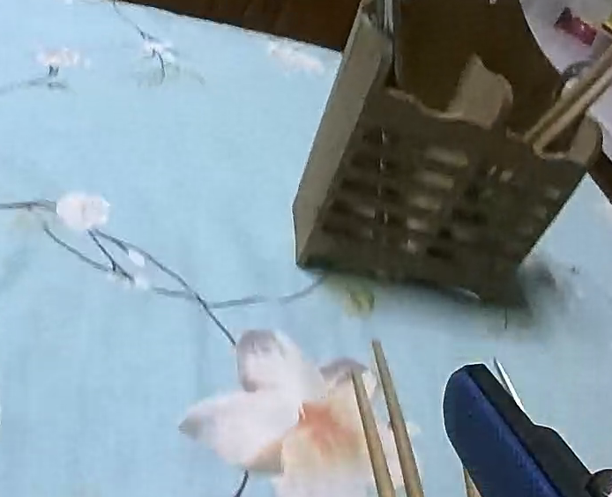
Query: Measure how far the slatted wooden utensil holder located at (436, 184) and the flowered blue tablecloth located at (31, 272) are from each other. Use a full sentence.
Result: distance from the slatted wooden utensil holder located at (436, 184) to the flowered blue tablecloth located at (31, 272) is roughly 21.5 centimeters
Query: I want to know how far the slatted wooden utensil holder located at (436, 184) is from the camera. Use a full sentence.
Result: The camera sees the slatted wooden utensil holder located at (436, 184) at a depth of 28.9 centimeters.
Query: I'd like the distance from the camera to the flowered blue tablecloth located at (31, 272). Use a full sentence.
Result: The camera is separated from the flowered blue tablecloth located at (31, 272) by 24.1 centimeters.
Query: quick q: point (78, 4) farther from cam than point (361, 494)? (Y/N)
Result: Y.
